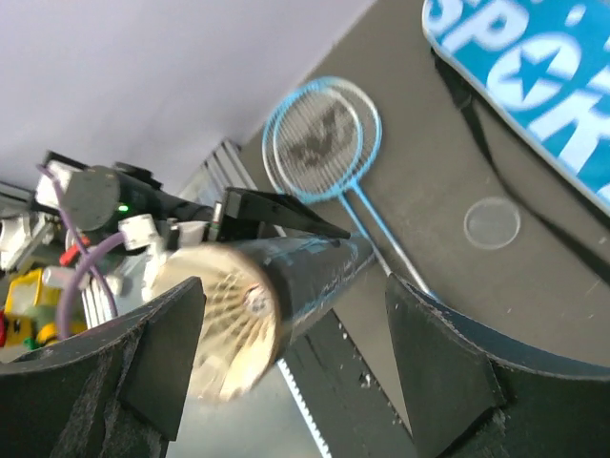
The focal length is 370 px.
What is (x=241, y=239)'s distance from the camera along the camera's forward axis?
33.0cm

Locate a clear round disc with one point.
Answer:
[492,222]

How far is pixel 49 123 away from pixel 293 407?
615 millimetres

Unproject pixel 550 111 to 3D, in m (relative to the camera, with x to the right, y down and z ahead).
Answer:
(0.306, -0.151, 0.460)

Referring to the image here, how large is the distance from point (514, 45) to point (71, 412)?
618mm

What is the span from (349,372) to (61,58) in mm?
638

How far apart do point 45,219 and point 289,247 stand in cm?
127.8

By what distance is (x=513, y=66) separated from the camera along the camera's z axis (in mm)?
498

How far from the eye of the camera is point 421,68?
589mm

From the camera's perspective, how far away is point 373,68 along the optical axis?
2.106ft

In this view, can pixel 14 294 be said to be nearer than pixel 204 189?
No

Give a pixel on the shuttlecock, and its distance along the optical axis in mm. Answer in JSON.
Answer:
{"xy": [224, 329], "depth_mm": 167}

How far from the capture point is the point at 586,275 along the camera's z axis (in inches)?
16.12

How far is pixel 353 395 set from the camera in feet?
1.708

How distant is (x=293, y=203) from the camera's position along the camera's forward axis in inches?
14.45

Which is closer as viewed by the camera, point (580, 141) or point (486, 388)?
point (486, 388)

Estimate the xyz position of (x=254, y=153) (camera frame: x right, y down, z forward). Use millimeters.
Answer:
(-103, -160, 759)

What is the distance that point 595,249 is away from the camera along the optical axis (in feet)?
1.346

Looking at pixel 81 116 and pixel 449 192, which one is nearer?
pixel 449 192
